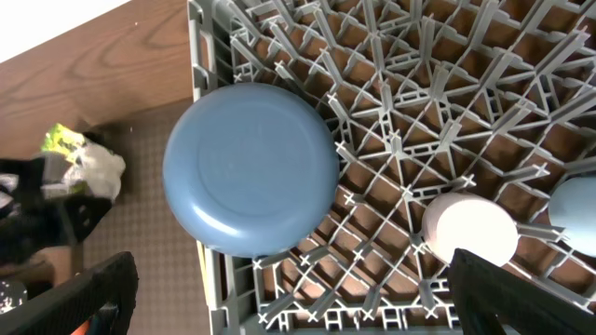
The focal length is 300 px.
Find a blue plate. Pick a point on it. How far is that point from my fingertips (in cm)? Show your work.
Where the fingertips would meet: at (294, 276), depth ≈ 9.5 cm
Blue plate: at (251, 163), depth ≈ 30.3 cm
Forward = object depth − fingertip depth = 30.3 − 9.5 = 20.8 cm
Right of the fingertips ≈ -4.3 cm
Down from the fingertips ≈ -3.7 cm
Distance = √(forward² + right² + down²) = √(20.8² + (-4.3)² + (-3.7)²) = 21.6 cm
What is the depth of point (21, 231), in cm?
35.5
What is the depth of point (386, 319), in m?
0.338
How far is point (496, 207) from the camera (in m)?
0.239
